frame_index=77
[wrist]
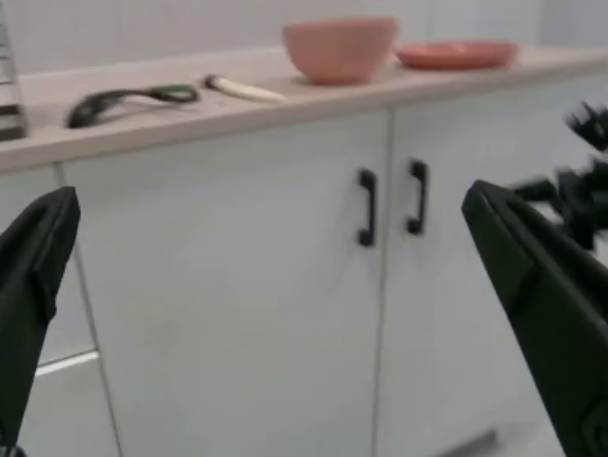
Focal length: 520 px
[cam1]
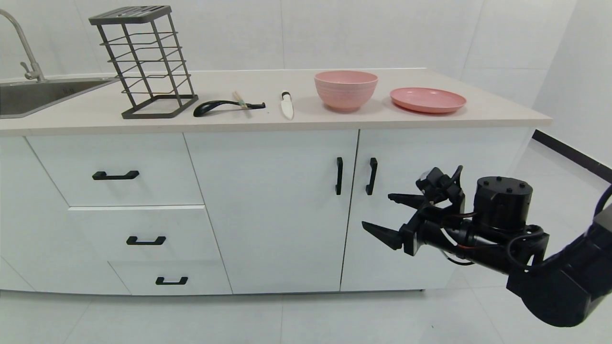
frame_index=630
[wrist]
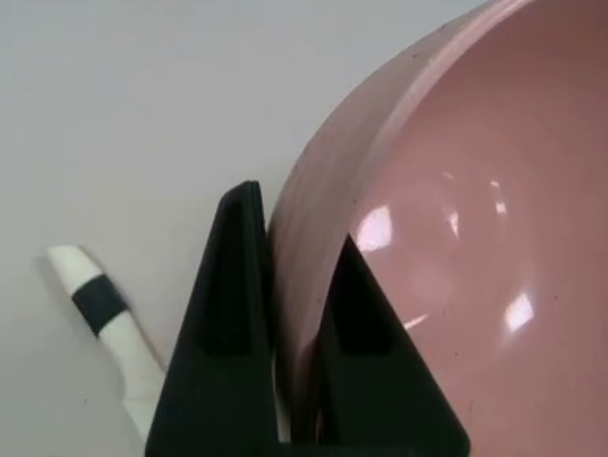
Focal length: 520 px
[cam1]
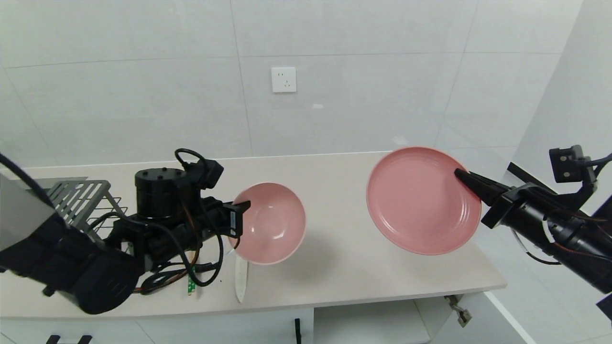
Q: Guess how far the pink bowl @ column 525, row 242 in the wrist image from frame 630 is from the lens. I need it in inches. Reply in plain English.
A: Somewhere near 7.0 inches.
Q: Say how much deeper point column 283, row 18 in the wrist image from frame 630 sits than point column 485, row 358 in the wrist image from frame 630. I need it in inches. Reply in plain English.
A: Point column 283, row 18 in the wrist image from frame 630 sits 10.6 inches further back.
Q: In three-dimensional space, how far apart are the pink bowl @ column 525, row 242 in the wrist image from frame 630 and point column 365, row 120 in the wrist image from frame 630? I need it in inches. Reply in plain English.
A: About 4.3 inches apart.
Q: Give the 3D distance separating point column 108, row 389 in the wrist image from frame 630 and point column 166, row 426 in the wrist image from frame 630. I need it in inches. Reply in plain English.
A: The distance is about 9.0 inches.
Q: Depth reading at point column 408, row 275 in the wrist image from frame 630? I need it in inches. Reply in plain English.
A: 6.7 inches or so.
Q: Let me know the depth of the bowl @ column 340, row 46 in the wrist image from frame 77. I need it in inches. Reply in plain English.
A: The depth is 25.0 inches.
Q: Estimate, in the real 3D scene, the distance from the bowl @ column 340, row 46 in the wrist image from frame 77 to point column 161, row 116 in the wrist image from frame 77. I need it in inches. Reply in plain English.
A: ~9.3 inches
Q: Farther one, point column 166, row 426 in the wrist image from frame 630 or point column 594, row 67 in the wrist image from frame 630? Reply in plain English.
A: It would be point column 594, row 67 in the wrist image from frame 630.
